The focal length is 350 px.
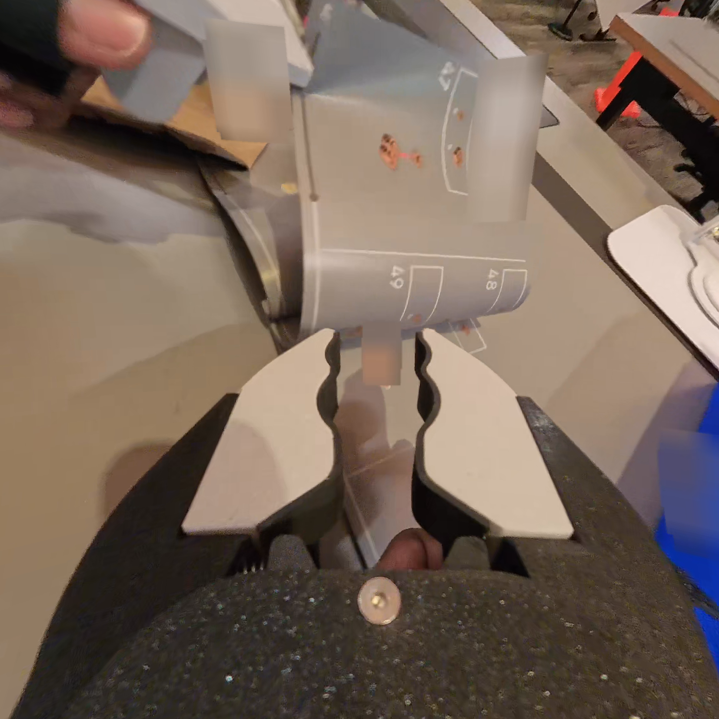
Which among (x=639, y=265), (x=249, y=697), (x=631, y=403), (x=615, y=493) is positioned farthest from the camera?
(x=639, y=265)

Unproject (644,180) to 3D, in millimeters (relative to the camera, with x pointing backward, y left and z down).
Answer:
(-379, -327, -204)

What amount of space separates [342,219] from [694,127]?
5.536 ft

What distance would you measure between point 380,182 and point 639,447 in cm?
23.0

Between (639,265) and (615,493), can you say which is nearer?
(615,493)

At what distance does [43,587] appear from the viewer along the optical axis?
132 millimetres

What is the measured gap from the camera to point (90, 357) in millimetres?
168

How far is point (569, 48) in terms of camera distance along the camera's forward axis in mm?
2837

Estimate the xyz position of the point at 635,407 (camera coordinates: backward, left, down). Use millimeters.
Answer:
(-232, -193, 33)

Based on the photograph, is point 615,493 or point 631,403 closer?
point 615,493

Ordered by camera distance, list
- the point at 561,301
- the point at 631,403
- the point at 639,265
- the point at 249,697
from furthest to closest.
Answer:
the point at 639,265, the point at 561,301, the point at 631,403, the point at 249,697

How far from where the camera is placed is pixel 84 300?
17.9 centimetres

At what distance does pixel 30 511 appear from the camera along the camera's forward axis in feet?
0.459

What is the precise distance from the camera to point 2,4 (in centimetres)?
9.8

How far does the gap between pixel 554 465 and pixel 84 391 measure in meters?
0.185

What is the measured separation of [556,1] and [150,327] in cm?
504.0

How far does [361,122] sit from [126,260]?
140 mm

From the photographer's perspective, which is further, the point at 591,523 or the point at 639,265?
the point at 639,265

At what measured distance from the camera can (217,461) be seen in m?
0.076

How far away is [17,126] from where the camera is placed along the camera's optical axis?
152 mm

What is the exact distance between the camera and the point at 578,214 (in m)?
0.316

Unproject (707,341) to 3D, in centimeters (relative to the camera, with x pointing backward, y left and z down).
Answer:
(-27.5, -29.3, -1.5)
